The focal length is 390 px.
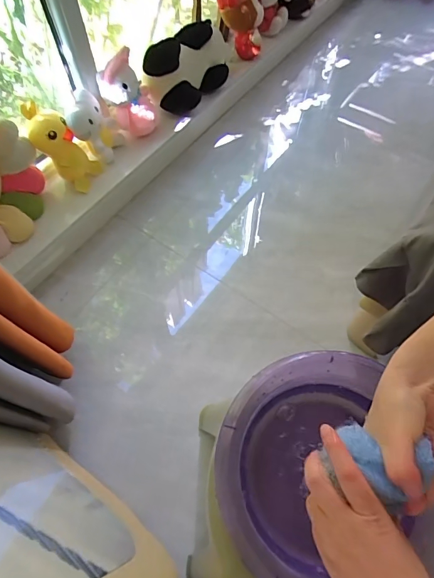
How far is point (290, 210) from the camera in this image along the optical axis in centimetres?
131.3

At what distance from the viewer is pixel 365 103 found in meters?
2.55

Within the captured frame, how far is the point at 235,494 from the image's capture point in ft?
1.30

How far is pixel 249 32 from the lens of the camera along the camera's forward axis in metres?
1.35

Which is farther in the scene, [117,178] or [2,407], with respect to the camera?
[117,178]

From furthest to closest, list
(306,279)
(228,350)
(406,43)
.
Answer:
(406,43), (306,279), (228,350)

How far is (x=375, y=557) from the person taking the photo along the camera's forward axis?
0.29m

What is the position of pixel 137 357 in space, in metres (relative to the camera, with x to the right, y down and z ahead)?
(-0.214, 0.185, 1.038)

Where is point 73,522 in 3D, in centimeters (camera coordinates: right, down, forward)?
(-23.0, 37.6, 61.9)

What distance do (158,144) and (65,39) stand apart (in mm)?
381

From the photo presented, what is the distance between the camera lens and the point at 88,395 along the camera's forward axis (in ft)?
3.24

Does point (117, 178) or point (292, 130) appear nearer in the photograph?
point (117, 178)

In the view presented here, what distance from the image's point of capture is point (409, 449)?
1.018 ft

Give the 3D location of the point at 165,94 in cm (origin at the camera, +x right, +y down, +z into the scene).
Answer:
(-16.6, -62.3, 123.2)

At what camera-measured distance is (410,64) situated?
1.74 m

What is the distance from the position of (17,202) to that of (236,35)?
0.97 meters

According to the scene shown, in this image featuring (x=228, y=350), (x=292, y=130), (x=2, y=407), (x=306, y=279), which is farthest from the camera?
(x=292, y=130)

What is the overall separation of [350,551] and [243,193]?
8.808 feet

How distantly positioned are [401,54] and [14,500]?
2.20m

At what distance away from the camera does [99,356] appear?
1.03 meters

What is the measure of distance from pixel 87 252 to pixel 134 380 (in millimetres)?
466

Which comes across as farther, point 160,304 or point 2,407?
point 160,304

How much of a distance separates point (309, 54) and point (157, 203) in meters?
1.14
